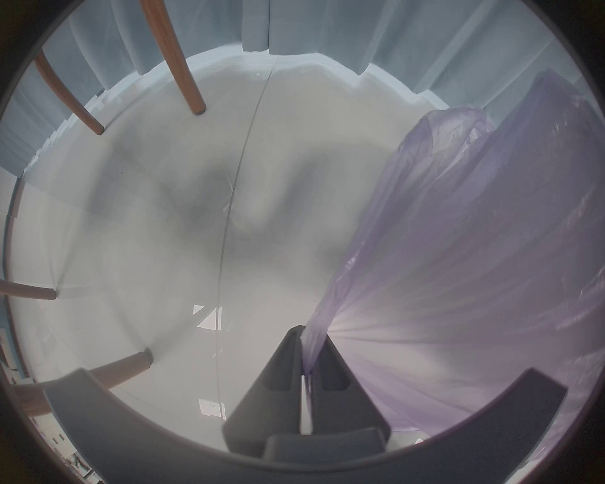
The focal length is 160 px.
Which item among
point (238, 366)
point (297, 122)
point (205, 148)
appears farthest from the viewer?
point (297, 122)

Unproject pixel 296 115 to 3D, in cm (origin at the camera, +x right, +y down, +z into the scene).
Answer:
(-1.0, -22.6, 24.8)

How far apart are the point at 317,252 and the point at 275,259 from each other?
5.5 centimetres

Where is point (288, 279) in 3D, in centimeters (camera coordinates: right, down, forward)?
(-1.8, 4.8, 20.5)

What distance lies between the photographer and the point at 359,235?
8.69 inches

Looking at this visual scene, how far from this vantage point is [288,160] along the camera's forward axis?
23.1 centimetres

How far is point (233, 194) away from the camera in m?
0.212

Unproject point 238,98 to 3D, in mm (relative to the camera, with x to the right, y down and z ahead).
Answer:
(-125, -280, 241)

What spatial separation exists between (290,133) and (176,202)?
0.677 ft

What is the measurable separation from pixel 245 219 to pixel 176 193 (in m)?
0.120

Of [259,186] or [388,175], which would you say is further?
[388,175]

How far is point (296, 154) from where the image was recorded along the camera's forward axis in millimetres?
234

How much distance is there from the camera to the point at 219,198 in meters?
0.209

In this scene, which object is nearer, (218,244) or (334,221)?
(218,244)

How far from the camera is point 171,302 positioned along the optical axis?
0.179m

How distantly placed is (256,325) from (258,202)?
0.535 feet

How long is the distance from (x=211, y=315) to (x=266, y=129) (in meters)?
0.291

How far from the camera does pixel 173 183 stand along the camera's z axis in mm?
202

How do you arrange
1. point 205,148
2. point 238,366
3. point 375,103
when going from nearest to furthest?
point 238,366, point 205,148, point 375,103

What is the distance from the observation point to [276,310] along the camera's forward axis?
0.647ft

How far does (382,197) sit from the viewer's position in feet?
0.763

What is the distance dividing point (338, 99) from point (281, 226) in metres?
0.302

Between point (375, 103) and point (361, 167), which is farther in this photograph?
point (375, 103)
